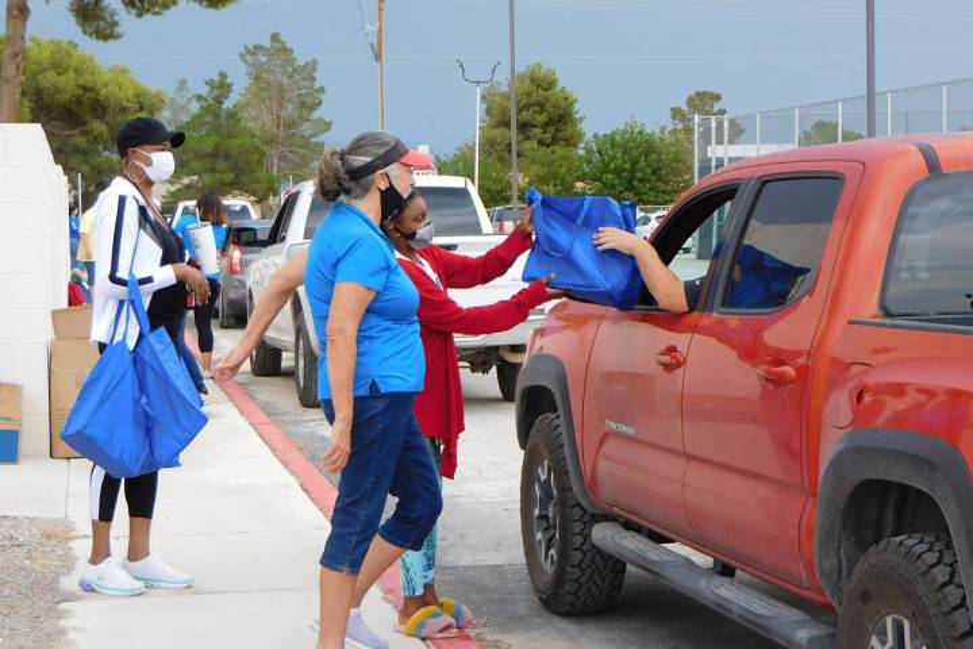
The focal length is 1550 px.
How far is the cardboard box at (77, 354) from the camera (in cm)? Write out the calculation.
Edge pixels: (49, 355), (98, 356)
Actual span ≈ 32.8 cm
Apparent span = √((98 − 49)² + (356 − 355)²) = 49 px
Distance = focal length × actual span / apparent span = 1550 × 32.8 / 49 = 1037.6 cm
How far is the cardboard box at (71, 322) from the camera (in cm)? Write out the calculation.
Edge pixels: (51, 320), (91, 320)
Actual span ≈ 26.9 cm
Apparent span = 91 − 51 = 40 px
Distance = focal length × actual span / apparent span = 1550 × 26.9 / 40 = 1042.4 cm
